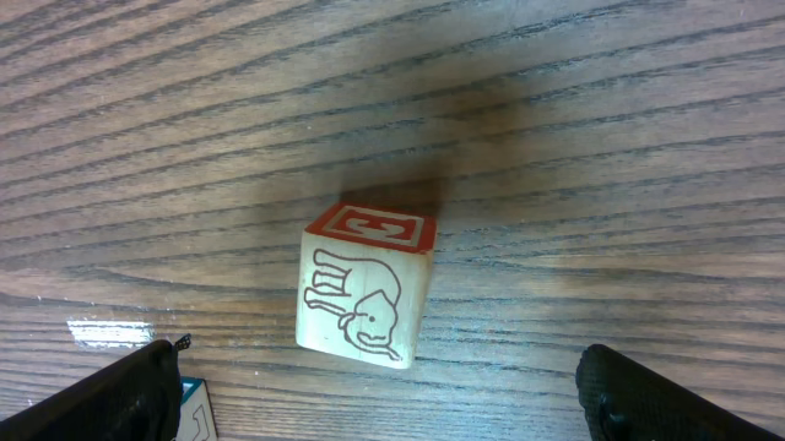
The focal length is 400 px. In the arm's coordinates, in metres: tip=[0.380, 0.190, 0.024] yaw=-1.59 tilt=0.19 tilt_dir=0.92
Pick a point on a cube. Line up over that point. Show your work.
Cube: pixel (366, 261)
Spot straight below the gripper: (388, 362)
Gap right in the image ≈ -0.005 m
Gap up in the image ≈ 0.026 m
Image right, in the arm's axes = (cos(yaw), sin(yaw)) = (cos(-1.59), sin(-1.59)) = (-0.019, -1.000)
Image up, in the arm's axes = (-sin(yaw), cos(yaw)) = (1.000, -0.019)
Move = gap right × image right + gap up × image up = -0.005 × (-0.019, -1.000) + 0.026 × (1.000, -0.019) = (0.026, 0.005) m
Target = tip + move = (0.380, 0.190) + (0.026, 0.005) = (0.406, 0.195) m
Length of the move = √(0.026² + 0.005²) = 0.026 m
Lined up before the move (within 0.02 m)? 0.026 ≥ 0.02, so no
